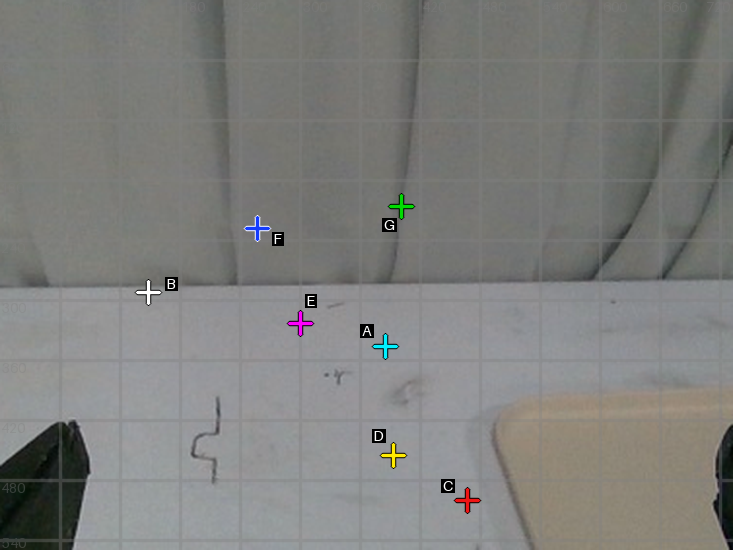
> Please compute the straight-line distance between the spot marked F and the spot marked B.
10.6 cm
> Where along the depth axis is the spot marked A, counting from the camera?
53.6 cm
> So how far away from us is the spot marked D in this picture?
45.0 cm
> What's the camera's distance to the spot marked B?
57.8 cm
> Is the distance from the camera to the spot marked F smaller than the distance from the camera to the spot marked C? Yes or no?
no
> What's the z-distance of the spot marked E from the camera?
55.5 cm
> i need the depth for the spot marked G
54.2 cm
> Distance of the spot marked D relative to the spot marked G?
17.7 cm
